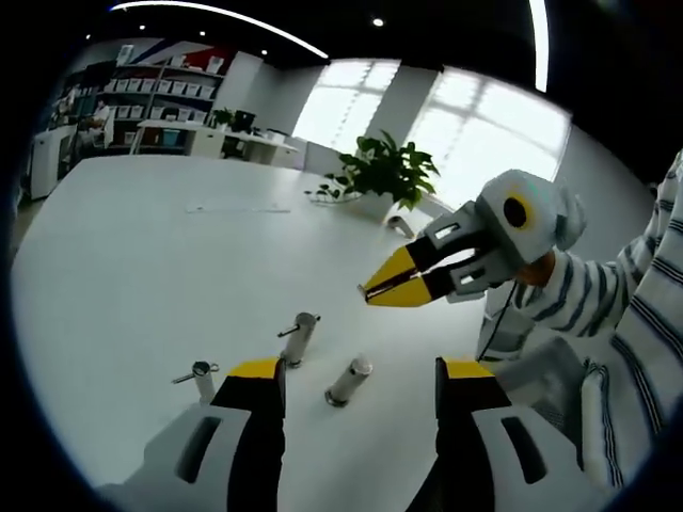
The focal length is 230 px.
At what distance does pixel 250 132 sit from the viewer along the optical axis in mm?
2797

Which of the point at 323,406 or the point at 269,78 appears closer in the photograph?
the point at 323,406

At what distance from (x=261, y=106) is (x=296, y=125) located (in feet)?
5.173

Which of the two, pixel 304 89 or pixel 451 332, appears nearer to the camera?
pixel 451 332

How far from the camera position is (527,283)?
0.626ft

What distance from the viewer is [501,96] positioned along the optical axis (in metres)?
1.621

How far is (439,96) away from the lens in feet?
6.769

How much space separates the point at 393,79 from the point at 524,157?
6.439 ft

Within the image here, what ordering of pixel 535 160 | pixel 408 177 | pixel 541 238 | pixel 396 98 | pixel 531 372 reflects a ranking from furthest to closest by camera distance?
1. pixel 396 98
2. pixel 535 160
3. pixel 408 177
4. pixel 531 372
5. pixel 541 238

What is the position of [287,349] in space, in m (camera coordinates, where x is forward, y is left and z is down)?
(0.205, 0.068, 0.087)

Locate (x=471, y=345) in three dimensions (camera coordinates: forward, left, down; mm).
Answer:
(386, -228, 166)

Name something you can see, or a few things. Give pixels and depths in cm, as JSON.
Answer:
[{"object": "outer pin", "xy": [201, 374], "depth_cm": 10.5}, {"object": "bare pin", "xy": [350, 381], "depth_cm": 17.4}]

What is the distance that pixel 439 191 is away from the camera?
2.292 metres

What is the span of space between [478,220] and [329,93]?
408.2 centimetres

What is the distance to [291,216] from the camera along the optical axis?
569 millimetres

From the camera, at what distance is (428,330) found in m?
0.376

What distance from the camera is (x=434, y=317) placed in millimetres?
424

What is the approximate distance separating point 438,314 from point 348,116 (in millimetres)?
3384
